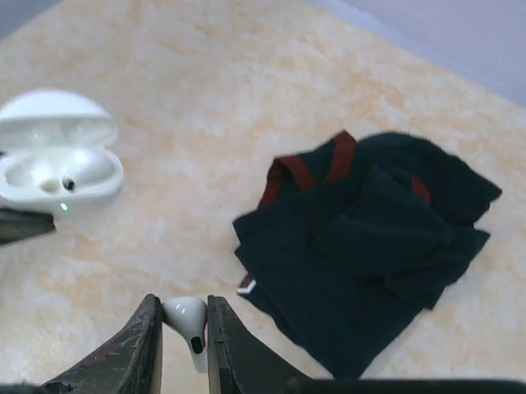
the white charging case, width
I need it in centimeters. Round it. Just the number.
4
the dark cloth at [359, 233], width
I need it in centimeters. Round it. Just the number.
21
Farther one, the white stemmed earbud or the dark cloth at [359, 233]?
dark cloth
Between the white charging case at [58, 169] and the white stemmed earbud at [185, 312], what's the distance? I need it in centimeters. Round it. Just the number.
7
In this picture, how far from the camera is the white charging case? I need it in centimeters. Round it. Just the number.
16
